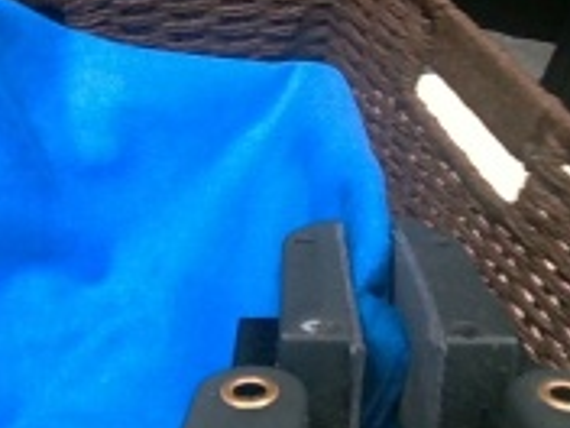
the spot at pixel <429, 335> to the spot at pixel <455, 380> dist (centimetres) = 0.6
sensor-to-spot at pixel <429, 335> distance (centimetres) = 7.7
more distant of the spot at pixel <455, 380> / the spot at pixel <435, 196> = spot at pixel <435, 196>
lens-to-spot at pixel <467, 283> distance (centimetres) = 8.5
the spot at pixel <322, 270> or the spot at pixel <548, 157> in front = spot at pixel <322, 270>
